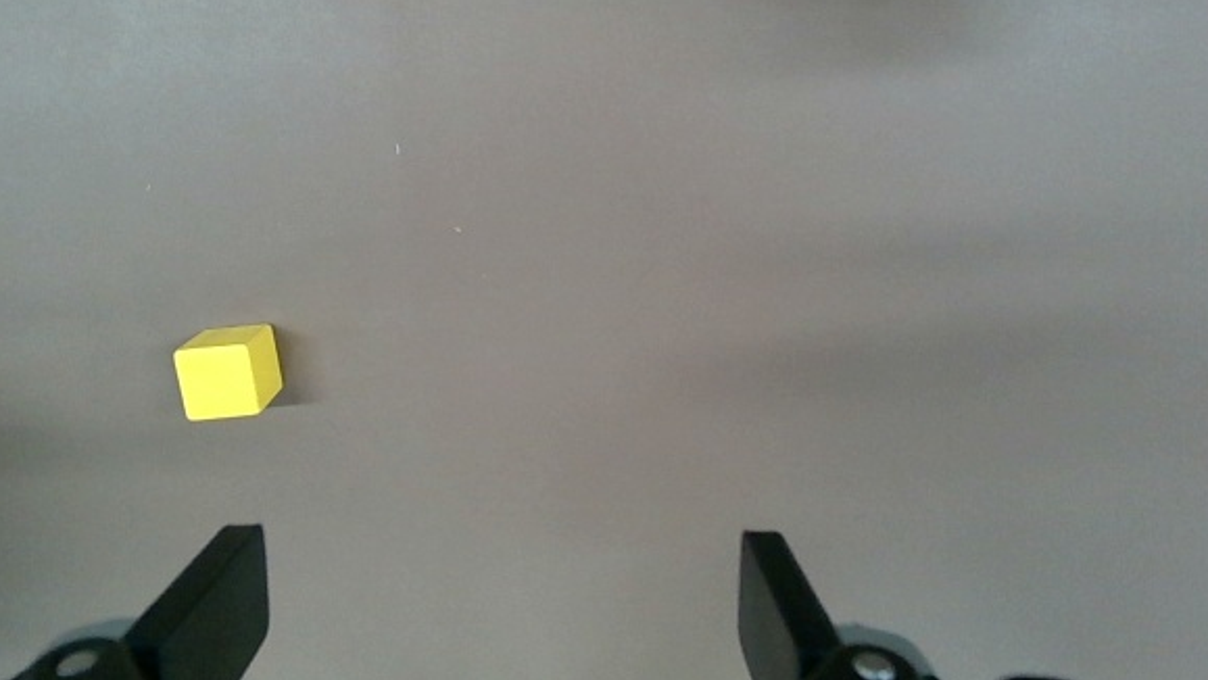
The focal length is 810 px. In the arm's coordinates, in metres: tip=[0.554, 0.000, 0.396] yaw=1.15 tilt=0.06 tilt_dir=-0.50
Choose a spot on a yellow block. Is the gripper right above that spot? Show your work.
Yellow block: at (228, 368)
Where the gripper would land: (545, 242)
Error right in the picture ≈ -0.204 m
Error up in the picture ≈ -0.070 m
Picture right, in the arm's axes = (cos(yaw), sin(yaw)) = (cos(1.15), sin(1.15)) = (0.408, 0.913)
Picture up, in the arm's axes = (-sin(yaw), cos(yaw)) = (-0.913, 0.408)
Move = error right · picture right + error up · picture up = -0.204 · (0.408, 0.913) + (-0.070) · (-0.913, 0.408) = (-0.019, -0.215) m
New position = tip + move = (0.554, 0.000) + (-0.019, -0.215) = (0.535, -0.215) m
Length of the move = √((-0.019)² + (-0.215)²) = 0.216 m
Lined up (within 0.02 m)? 0.216 ≥ 0.02, so no
